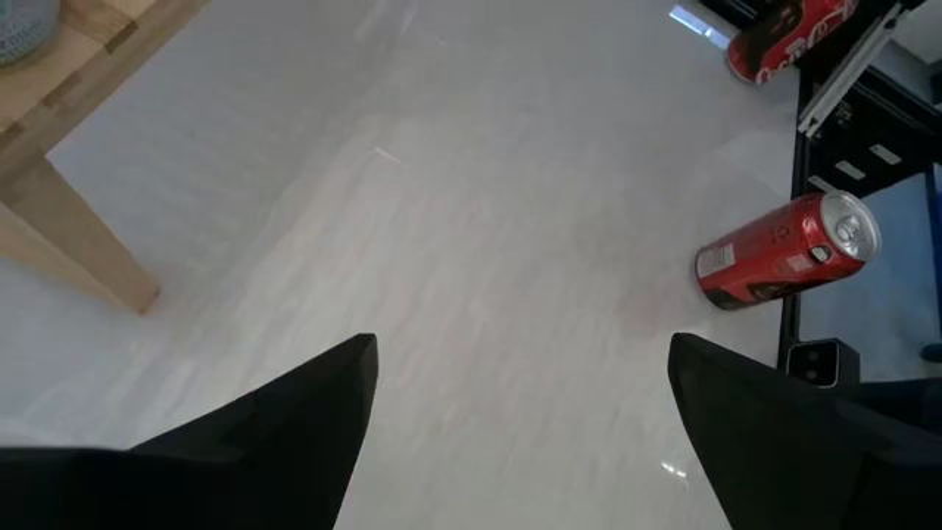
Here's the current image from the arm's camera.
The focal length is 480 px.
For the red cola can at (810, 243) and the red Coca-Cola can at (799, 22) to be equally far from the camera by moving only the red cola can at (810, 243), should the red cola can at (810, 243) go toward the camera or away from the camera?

away from the camera

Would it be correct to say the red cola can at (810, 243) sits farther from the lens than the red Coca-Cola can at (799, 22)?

no

